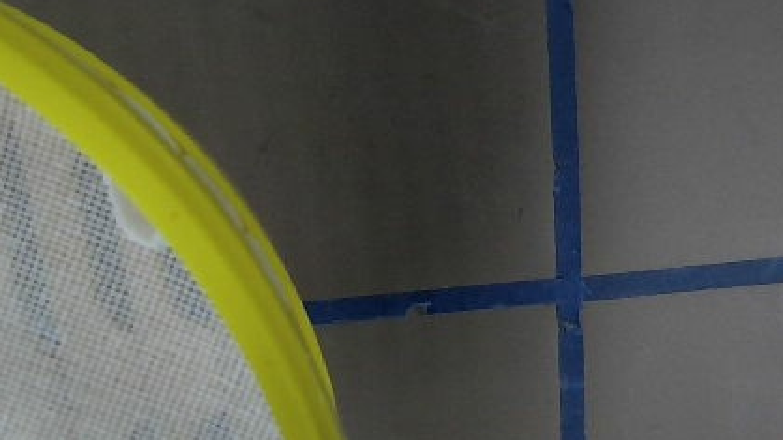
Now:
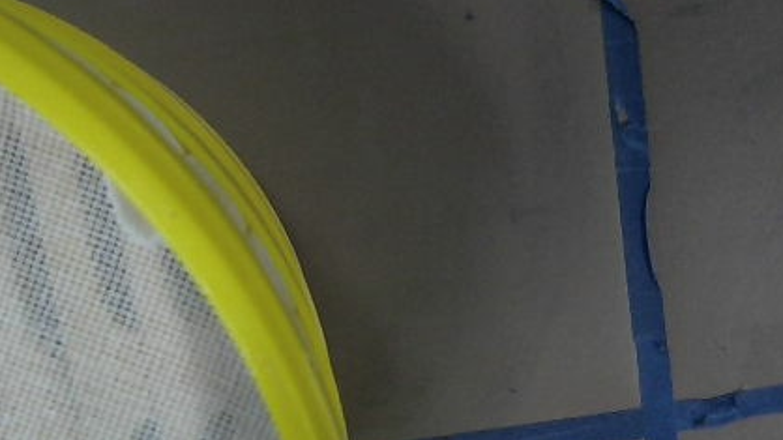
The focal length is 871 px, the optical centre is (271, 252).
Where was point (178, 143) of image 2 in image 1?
moved
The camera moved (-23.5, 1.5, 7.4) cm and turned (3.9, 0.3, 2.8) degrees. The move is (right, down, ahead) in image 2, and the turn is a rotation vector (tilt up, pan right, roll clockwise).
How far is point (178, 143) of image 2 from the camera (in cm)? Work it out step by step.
In image 1: it moved, so can't triangulate
Estimated depth ~ 13.5 cm
